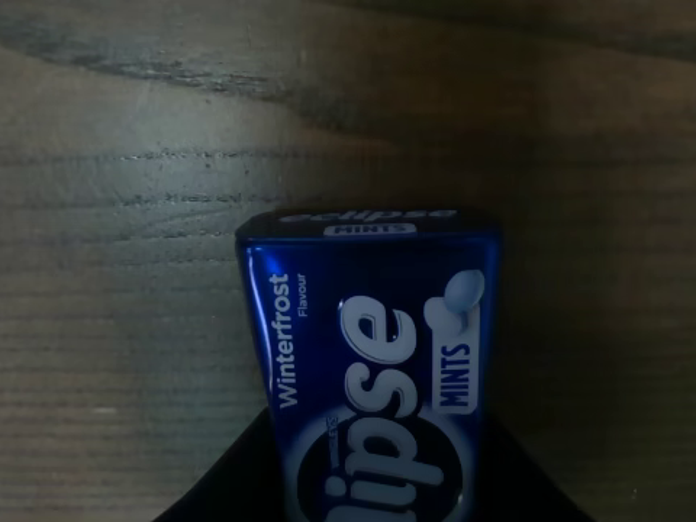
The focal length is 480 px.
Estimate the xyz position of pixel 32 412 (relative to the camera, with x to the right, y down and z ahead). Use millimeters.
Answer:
(-63, 31, 101)

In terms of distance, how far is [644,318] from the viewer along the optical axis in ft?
0.296

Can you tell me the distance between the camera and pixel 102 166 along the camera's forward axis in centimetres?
8.7

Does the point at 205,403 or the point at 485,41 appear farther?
the point at 205,403

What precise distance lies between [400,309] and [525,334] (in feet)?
0.127

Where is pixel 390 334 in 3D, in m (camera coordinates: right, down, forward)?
(0.006, 0.010, 0.067)

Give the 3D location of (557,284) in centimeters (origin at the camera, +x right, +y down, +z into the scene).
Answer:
(4.1, 0.5, 8.9)

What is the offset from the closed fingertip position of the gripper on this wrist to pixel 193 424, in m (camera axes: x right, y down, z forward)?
(-0.041, 0.002, 0.002)

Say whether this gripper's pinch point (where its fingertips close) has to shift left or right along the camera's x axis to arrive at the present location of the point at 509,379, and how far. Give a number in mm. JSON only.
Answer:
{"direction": "right", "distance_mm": 24}

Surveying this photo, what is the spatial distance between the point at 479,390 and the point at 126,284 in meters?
0.067

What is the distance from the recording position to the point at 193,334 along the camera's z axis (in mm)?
95

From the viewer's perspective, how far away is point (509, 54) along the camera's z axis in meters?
0.079

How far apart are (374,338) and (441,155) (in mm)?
36

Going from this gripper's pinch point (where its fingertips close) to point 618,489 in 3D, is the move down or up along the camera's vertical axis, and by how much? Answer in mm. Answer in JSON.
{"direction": "down", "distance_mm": 20}

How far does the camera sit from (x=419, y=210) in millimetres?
79

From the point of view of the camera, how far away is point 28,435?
10.2 centimetres

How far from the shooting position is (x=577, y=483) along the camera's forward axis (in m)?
0.101

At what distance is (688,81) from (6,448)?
0.492 feet

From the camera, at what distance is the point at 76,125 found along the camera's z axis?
0.085 meters

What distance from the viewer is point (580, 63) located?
0.079 meters

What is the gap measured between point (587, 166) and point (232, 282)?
2.72 inches

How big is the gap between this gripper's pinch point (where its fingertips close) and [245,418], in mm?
30

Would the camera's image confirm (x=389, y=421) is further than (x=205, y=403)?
No
